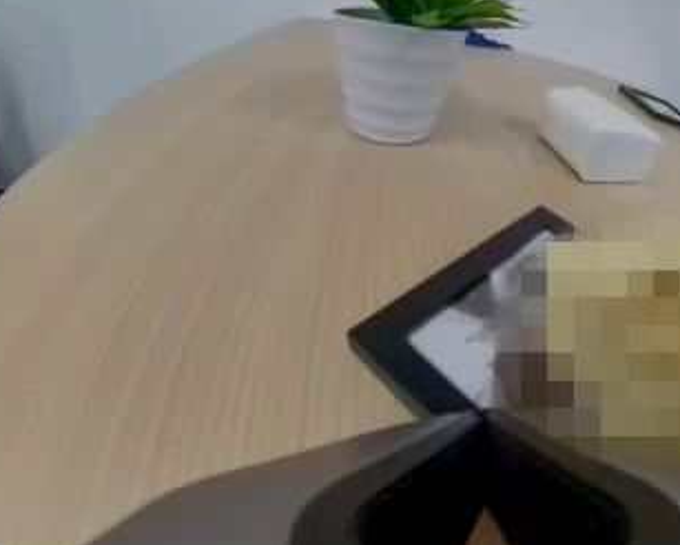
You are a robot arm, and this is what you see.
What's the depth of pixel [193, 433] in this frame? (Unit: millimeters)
around 122 mm
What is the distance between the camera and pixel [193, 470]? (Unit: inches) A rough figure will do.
around 4 in
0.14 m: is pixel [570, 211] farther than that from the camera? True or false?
true
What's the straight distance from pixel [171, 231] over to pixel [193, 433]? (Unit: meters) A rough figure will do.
around 0.12 m
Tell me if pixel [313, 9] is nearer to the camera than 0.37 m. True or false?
false
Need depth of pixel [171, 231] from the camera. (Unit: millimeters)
around 198 mm
